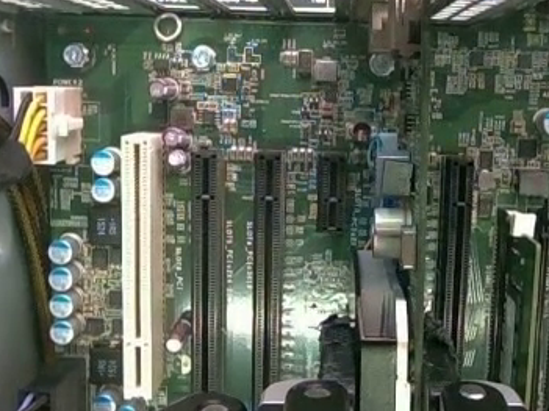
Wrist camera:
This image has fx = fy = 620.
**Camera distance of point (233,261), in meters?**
0.213 meters

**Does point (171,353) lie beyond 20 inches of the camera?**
no

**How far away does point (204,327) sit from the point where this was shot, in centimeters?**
21.7 centimeters

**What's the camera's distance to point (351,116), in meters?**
0.200 meters

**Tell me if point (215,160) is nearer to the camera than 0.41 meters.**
yes

